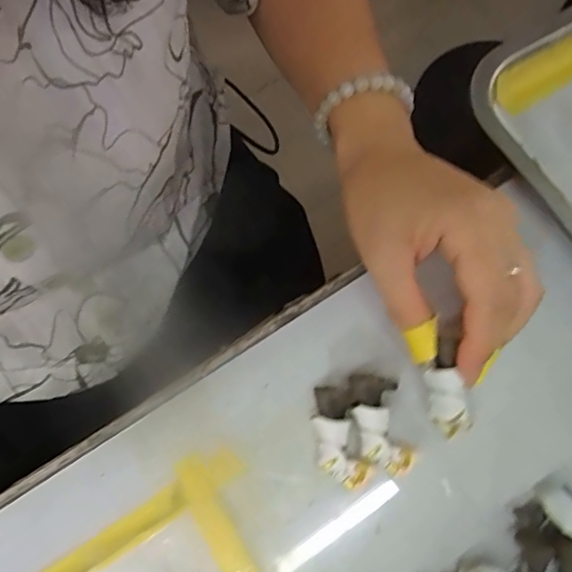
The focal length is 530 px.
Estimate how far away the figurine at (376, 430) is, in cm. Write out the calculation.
Edges: (367, 372), (392, 476)
Real size ≈ 5.1 cm
Size in the image = √((392 - 367)² + (476 - 372)²) = 107 px
Depth = focal length × real size / size in the image = 530 × 5.1 / 107 = 25.3 cm
